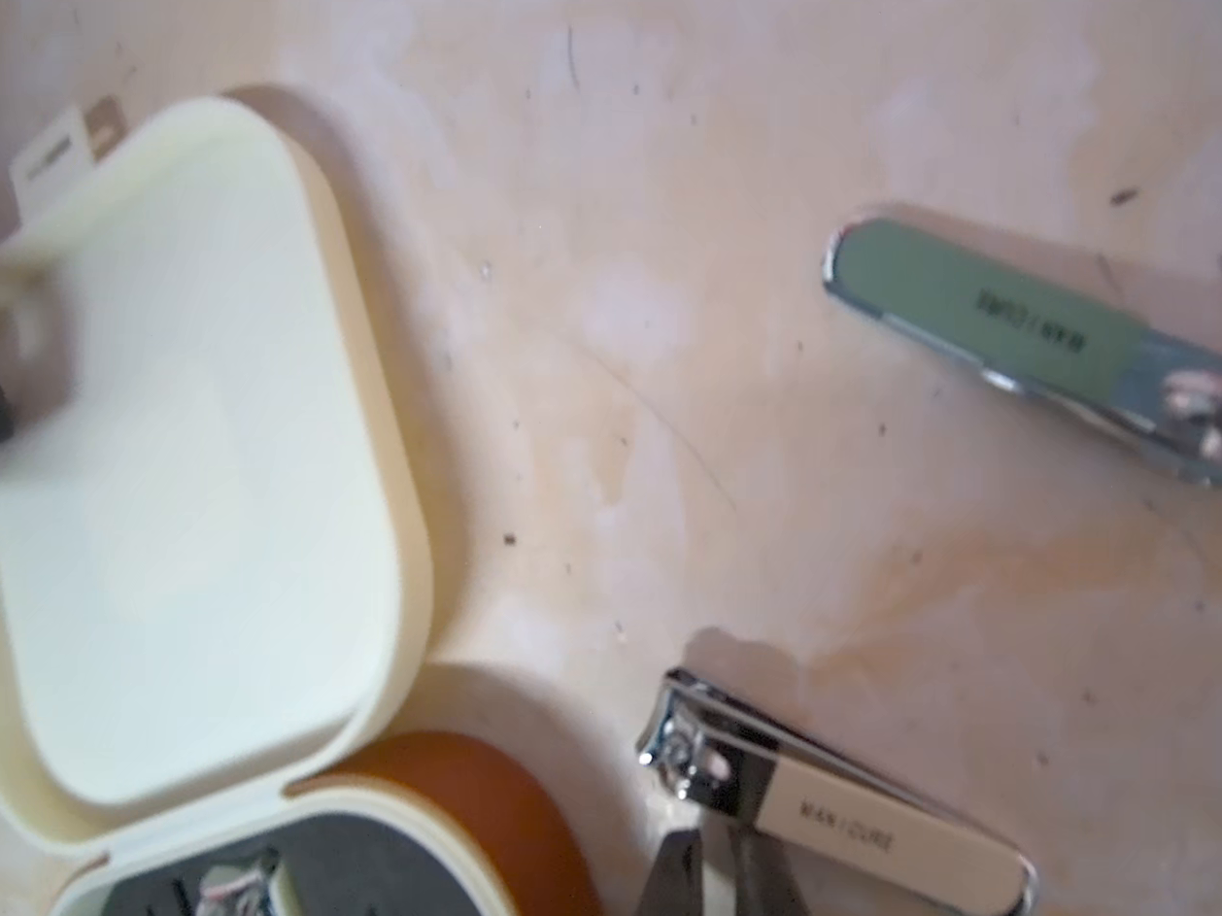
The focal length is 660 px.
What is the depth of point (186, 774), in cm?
12.1
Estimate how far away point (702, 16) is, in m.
0.098
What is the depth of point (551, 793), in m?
0.112
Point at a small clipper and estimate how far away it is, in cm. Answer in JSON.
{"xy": [728, 755], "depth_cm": 10.0}
